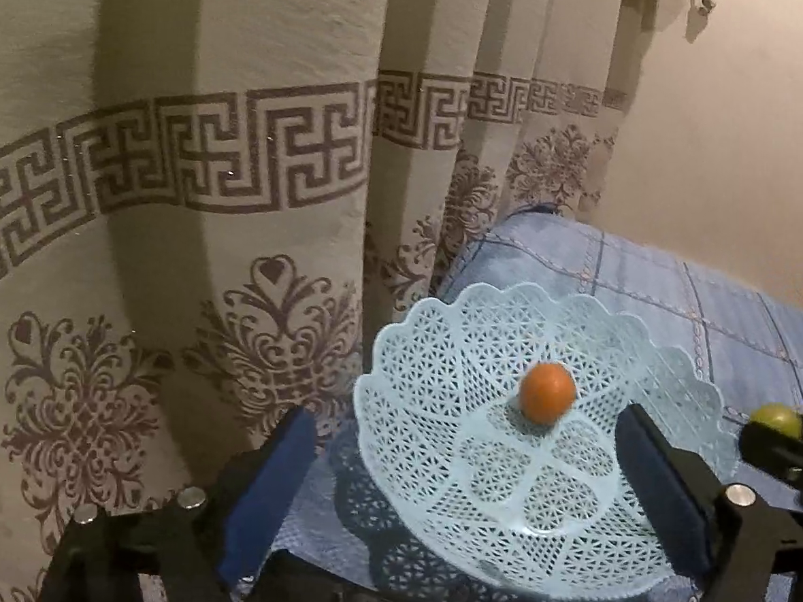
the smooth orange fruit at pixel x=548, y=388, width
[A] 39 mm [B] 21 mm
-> [A] 39 mm
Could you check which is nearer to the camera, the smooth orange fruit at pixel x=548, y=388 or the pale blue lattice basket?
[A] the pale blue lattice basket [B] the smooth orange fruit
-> [A] the pale blue lattice basket
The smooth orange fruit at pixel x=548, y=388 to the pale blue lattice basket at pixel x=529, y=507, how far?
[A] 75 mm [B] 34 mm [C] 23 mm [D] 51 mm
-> [A] 75 mm
